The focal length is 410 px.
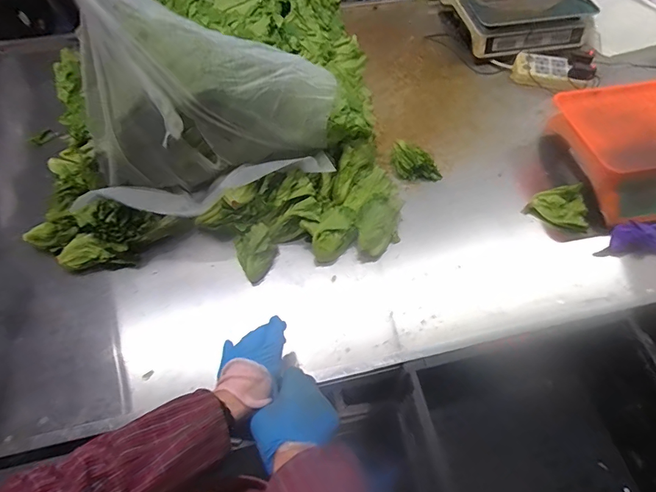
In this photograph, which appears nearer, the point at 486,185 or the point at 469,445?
the point at 469,445

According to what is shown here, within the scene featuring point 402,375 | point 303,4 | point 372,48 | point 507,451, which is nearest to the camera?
point 402,375

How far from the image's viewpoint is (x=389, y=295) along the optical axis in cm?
71.6

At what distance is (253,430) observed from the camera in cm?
47.1

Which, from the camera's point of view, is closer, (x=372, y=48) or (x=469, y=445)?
(x=469, y=445)

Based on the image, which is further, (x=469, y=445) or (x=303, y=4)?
(x=303, y=4)

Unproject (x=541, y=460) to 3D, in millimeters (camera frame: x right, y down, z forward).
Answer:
(382, 381, 718)

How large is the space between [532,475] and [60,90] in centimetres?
114.4

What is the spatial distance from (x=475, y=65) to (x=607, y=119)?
0.417m

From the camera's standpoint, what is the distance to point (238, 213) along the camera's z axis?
770 millimetres

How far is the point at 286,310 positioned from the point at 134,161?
0.373m

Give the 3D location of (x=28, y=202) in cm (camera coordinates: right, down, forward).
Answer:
(-66.2, -9.9, 94.4)

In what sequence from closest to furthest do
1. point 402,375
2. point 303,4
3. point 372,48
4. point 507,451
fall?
point 402,375
point 507,451
point 303,4
point 372,48

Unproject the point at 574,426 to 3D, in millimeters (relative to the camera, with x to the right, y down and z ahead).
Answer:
(446, 325, 723)

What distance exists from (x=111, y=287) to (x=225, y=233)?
0.221 meters

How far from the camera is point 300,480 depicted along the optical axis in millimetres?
403

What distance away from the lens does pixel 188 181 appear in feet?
2.576

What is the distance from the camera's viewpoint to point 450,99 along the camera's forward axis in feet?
3.321

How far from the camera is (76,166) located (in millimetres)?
791

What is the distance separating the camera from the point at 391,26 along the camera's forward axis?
120.7cm

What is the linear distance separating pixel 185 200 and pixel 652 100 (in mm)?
965

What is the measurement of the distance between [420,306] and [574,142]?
20.17 inches

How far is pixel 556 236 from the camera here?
2.582 ft
